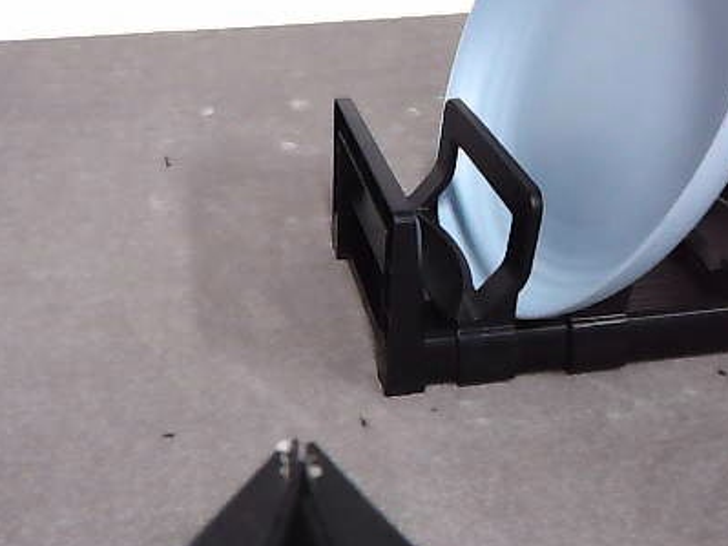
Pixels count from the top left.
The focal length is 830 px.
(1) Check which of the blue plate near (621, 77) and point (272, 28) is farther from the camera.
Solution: My answer is point (272, 28).
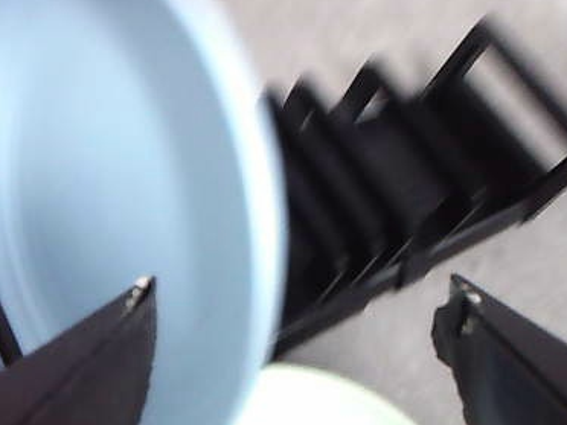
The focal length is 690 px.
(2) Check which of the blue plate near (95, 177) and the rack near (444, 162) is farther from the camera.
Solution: My answer is the rack.
